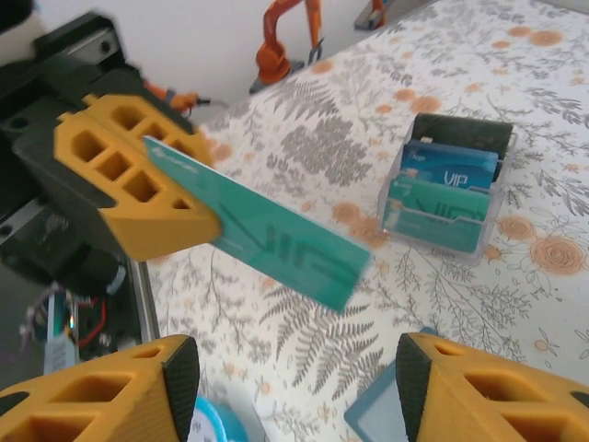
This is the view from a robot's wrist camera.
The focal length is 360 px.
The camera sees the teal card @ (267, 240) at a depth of 5.2 inches.
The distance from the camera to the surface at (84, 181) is 4.8 inches.
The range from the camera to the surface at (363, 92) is 21.9 inches.
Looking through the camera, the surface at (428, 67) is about 21.5 inches away.
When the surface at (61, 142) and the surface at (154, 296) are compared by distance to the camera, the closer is the surface at (61, 142).
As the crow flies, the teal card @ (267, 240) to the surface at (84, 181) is 2.6 inches.
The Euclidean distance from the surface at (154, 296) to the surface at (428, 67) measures 19.9 inches.
